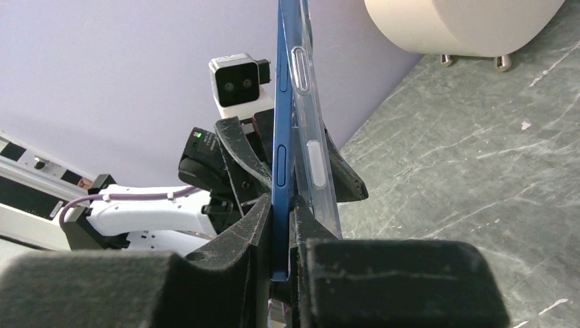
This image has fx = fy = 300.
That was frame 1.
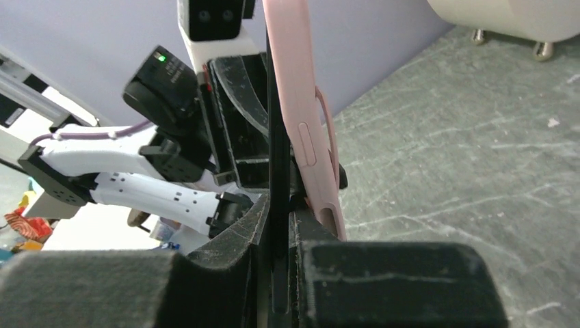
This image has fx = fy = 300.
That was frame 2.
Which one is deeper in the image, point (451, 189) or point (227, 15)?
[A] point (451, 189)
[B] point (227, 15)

A

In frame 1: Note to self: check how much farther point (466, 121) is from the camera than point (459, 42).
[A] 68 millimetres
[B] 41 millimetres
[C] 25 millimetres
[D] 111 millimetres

A

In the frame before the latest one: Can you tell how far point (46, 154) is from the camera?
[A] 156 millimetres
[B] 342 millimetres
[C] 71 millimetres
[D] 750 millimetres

D

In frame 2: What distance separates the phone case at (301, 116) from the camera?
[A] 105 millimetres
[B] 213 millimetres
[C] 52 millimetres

A

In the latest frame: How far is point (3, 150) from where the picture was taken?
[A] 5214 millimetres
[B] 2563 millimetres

B

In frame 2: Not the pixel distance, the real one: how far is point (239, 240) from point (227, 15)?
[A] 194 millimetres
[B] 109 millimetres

A

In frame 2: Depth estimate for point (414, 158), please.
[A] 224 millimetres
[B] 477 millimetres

B

